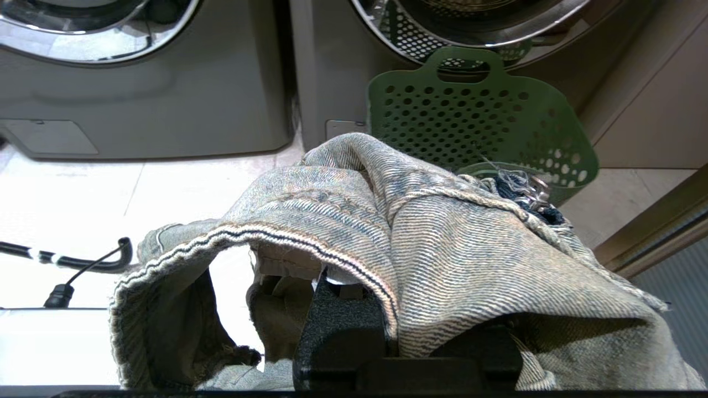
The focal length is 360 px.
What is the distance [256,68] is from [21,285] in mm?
641

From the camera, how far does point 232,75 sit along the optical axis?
727 millimetres

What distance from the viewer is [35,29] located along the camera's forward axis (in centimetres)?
60.2

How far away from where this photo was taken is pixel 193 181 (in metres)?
0.885

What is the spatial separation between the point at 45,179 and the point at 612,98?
1.337 metres

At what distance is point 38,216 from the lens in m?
0.805

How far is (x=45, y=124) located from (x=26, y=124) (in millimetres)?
38

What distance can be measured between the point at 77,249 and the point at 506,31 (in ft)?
3.166

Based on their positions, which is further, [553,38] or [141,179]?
[141,179]

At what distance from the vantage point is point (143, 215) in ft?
2.705

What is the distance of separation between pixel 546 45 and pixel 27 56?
0.934 meters

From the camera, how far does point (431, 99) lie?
28.57 inches

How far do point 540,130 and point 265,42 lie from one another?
56.8cm

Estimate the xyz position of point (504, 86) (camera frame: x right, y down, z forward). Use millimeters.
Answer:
(292, -222, 703)

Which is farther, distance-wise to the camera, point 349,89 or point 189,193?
point 189,193

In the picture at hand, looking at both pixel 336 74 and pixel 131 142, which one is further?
pixel 131 142

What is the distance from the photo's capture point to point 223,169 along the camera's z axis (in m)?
0.909

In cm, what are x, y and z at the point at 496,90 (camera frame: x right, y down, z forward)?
(27.9, -21.6, 71.0)

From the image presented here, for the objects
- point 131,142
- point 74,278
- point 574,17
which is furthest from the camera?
point 131,142

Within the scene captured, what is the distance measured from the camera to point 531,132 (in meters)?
0.747

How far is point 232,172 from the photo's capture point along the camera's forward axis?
903 mm

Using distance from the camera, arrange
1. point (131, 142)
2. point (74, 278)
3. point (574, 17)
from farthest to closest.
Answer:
point (131, 142)
point (74, 278)
point (574, 17)

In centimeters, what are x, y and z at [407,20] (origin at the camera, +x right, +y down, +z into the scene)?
(8.9, -30.6, 61.2)
